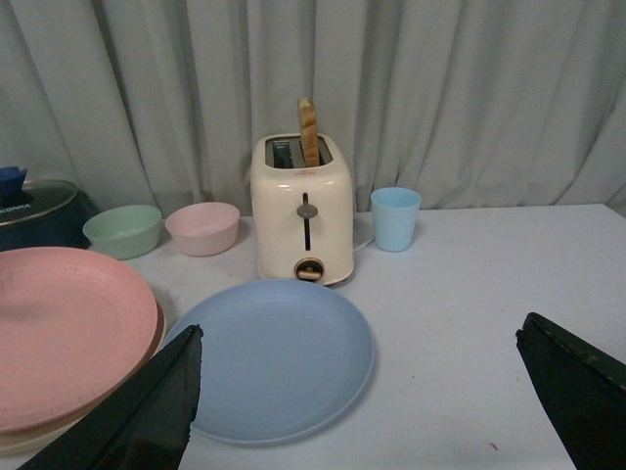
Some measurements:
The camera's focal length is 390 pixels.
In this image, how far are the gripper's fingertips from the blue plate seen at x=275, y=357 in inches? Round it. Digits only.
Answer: 14
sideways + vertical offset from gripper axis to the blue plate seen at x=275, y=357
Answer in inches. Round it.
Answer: left: 2, then down: 10
